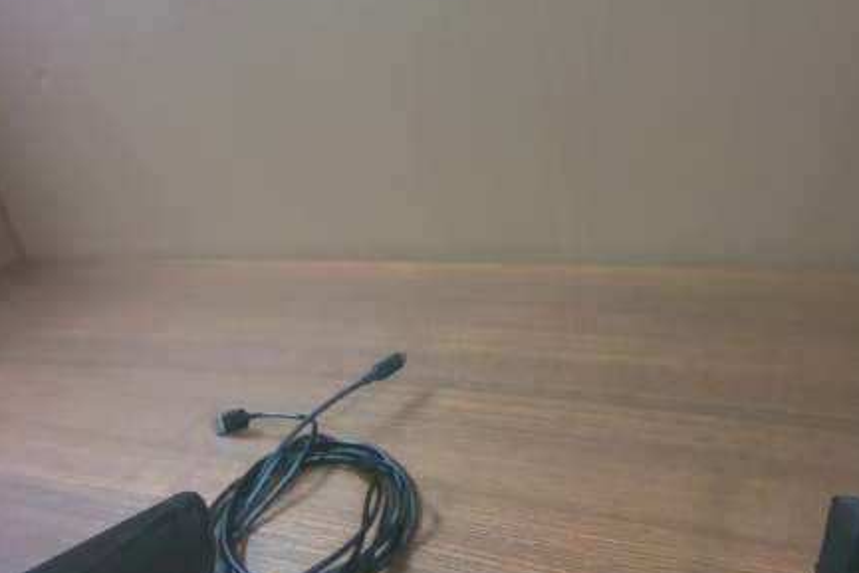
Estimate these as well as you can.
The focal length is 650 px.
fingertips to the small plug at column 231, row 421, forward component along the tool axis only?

30.4 cm

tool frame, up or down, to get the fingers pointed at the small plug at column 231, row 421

down

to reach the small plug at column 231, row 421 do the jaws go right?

no

